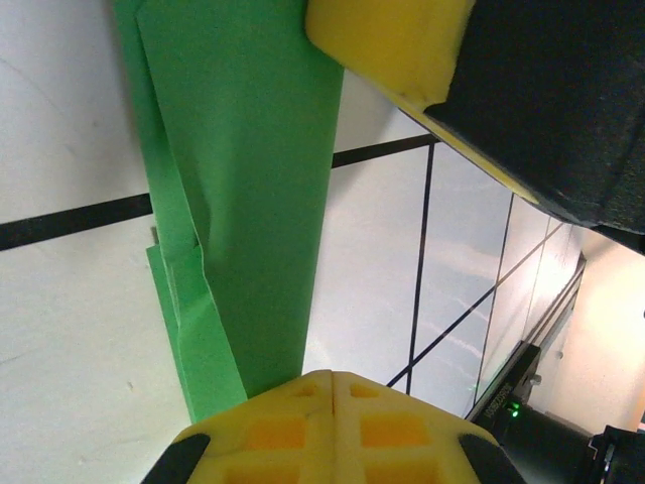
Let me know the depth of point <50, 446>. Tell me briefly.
By my estimate, point <50, 446> is 2.8 inches from the camera.
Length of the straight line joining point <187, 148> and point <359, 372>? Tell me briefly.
As the crow flies, point <187, 148> to point <359, 372> is 4.2 inches.
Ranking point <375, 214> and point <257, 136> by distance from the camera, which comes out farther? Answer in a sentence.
Of point <375, 214> and point <257, 136>, the one farther from the camera is point <375, 214>.
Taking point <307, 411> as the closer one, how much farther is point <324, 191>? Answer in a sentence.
The depth offset of point <324, 191> relative to point <307, 411> is 1.1 inches.
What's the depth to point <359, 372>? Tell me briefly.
Looking through the camera, point <359, 372> is about 5.8 inches away.
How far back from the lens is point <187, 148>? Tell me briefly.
In camera coordinates, point <187, 148> has a depth of 2.8 inches.
